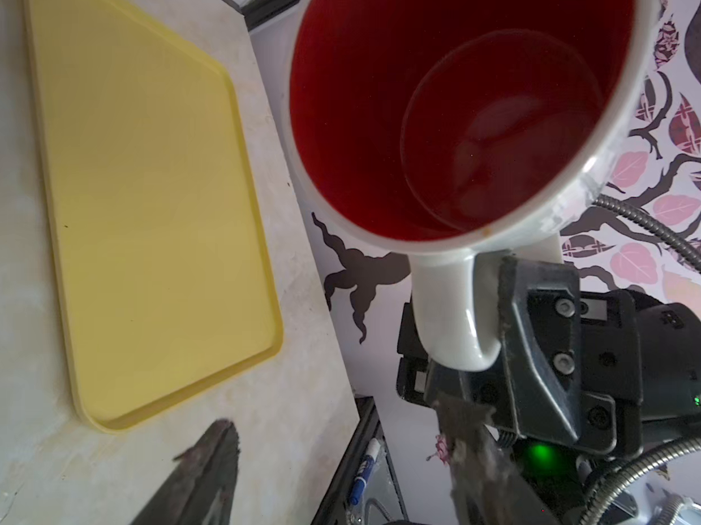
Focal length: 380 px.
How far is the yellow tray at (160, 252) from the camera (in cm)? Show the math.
Actual size ≈ 38.1 cm
Opposite edges: (129, 2), (182, 400)
Size in the image = √((182 − 129)² + (400 − 2)²) = 402 px
Depth = focal length × actual size ÷ size in the image = 380 × 38.1 ÷ 402 = 36.0 cm
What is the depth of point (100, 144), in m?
0.33
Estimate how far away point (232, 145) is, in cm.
52.4
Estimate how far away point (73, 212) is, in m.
0.29
